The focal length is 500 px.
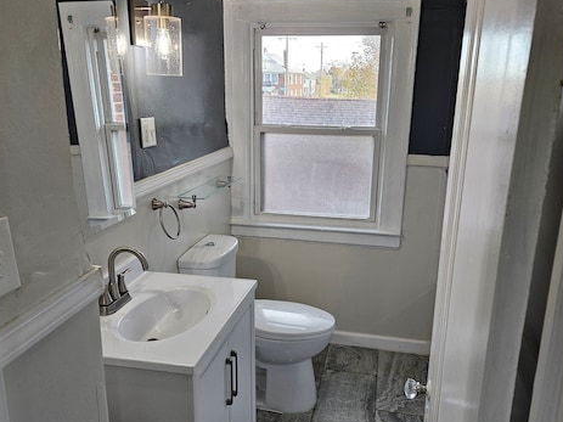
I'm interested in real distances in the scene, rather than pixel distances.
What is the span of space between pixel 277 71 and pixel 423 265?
1326 mm

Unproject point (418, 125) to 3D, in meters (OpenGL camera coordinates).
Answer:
(0.71, 0.44, -2.58)

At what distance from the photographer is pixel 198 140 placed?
7.98ft

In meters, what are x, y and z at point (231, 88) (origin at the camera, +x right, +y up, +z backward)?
(-0.27, 0.67, -2.76)

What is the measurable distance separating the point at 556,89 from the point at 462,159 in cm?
57

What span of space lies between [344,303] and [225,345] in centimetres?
148

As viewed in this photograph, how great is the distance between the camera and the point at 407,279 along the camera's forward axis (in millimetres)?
2776

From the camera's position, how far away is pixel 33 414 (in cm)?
84

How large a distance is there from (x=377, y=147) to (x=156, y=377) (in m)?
1.79

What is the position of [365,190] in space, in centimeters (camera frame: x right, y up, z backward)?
(47, 11, -278)

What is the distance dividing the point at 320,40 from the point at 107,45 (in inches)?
50.3

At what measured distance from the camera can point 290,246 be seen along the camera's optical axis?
2.91 m

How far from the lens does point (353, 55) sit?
2.60 m

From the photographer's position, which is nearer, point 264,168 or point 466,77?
point 466,77

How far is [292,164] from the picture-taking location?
2.84 m

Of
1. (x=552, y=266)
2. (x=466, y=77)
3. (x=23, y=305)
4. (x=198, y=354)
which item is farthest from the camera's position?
(x=198, y=354)

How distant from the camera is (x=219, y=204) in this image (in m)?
2.75

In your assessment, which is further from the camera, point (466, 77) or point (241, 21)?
point (241, 21)

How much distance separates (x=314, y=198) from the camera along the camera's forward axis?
2863 mm

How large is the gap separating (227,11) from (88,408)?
7.25ft

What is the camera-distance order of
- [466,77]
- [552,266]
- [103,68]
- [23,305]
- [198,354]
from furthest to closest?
1. [103,68]
2. [198,354]
3. [466,77]
4. [23,305]
5. [552,266]

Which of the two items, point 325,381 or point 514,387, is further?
point 325,381

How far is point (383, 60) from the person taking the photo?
256cm
